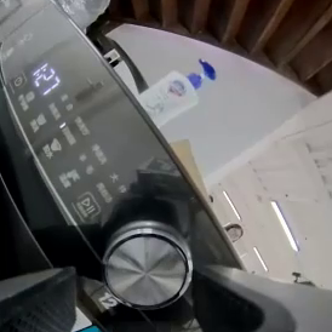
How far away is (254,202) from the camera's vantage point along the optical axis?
12.733 ft

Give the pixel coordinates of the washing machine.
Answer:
(62,135)

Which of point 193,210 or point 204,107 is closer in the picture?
point 193,210

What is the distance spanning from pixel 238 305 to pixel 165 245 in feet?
0.22

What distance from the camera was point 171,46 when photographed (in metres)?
1.57

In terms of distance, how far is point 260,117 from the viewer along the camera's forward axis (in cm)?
167.7

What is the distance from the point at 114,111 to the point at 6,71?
0.13 m

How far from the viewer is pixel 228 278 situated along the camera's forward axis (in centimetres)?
6.8

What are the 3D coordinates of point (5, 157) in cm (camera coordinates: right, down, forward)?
(-13.9, -1.1, 12.3)

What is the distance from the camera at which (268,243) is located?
12.425 feet

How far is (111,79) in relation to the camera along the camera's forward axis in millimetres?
136

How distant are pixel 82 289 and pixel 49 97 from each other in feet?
0.54

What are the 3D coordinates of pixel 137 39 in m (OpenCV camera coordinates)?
(-0.234, -1.229, 1.579)

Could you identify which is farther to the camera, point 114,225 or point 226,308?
point 114,225

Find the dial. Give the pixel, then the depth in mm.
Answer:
[147,267], 113 mm

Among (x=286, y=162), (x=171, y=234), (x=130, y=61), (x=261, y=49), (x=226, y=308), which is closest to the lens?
(x=226, y=308)

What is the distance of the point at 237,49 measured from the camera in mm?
1568

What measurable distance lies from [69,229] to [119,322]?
0.311 feet

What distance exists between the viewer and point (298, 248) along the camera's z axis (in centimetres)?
330.4
